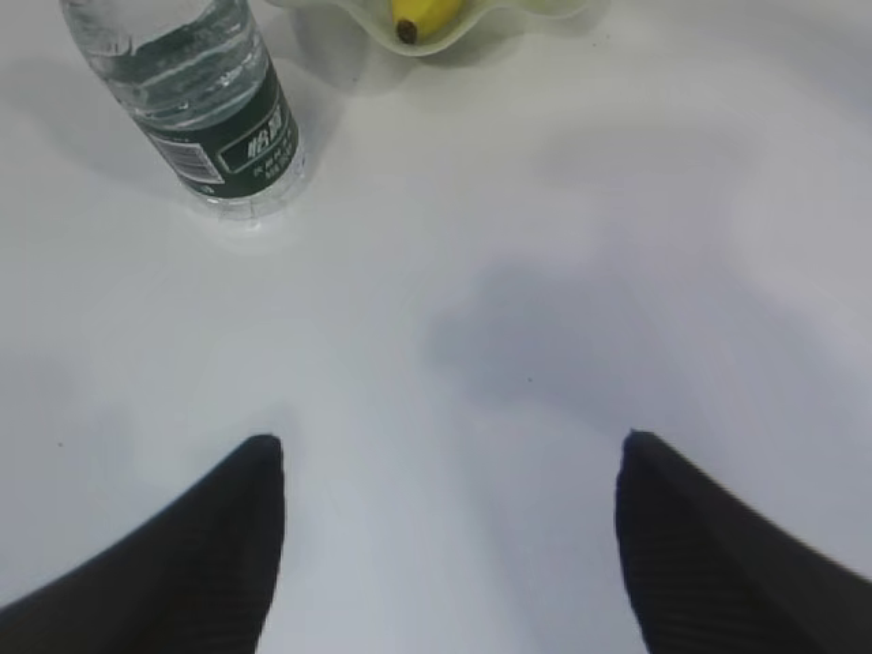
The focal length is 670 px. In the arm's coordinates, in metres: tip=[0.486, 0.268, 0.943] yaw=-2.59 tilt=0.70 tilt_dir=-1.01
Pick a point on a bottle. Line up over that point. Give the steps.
Bottle: pixel (185, 64)
Spot straight below the gripper: (448, 511)
Gap right in the image ≈ -0.087 m
Gap up in the image ≈ 0.138 m
Image right, in the arm's axes = (cos(yaw), sin(yaw)) = (cos(-2.59), sin(-2.59)) = (-0.852, -0.524)
Image up, in the arm's axes = (-sin(yaw), cos(yaw)) = (0.524, -0.852)
Move = gap right × image right + gap up × image up = -0.087 × (-0.852, -0.524) + 0.138 × (0.524, -0.852) = (0.146, -0.072) m
Goal = tip + move = (0.486, 0.268) + (0.146, -0.072) = (0.632, 0.196) m
Distance to move = √(0.146² + (-0.072)²) = 0.163 m
Lined up already (within 0.02 m)? 0.163 ≥ 0.02, so no
